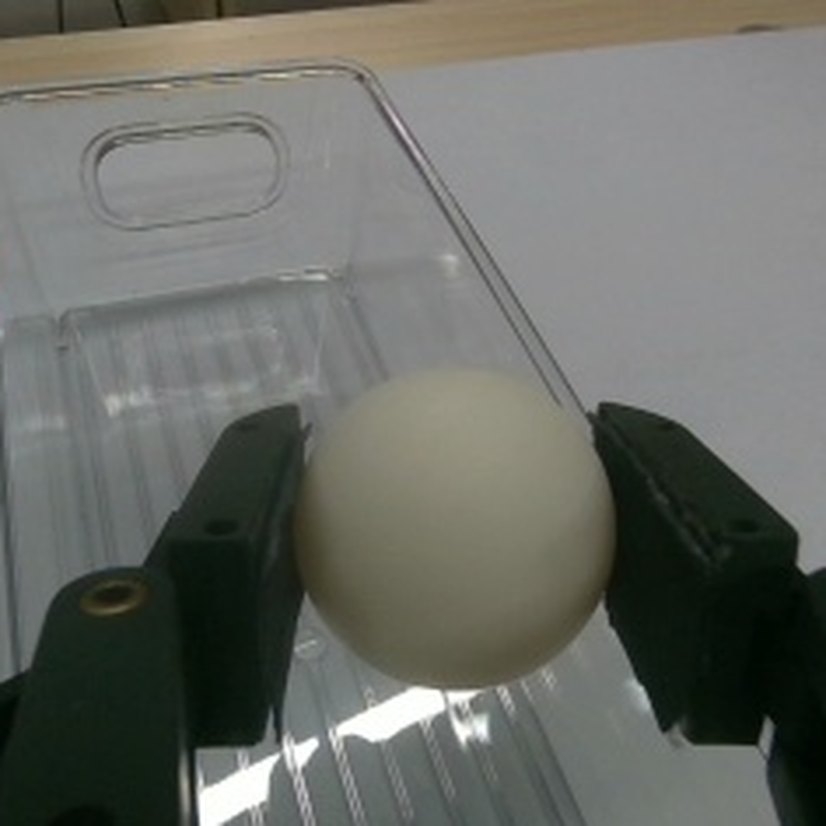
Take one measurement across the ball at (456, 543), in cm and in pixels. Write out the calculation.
Actual size ≈ 3.5 cm
Edge pixels: (456, 369), (456, 687)
Apparent size = 687 − 369 = 318 px
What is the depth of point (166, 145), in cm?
20.4
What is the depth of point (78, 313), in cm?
23.7
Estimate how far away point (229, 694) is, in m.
0.078
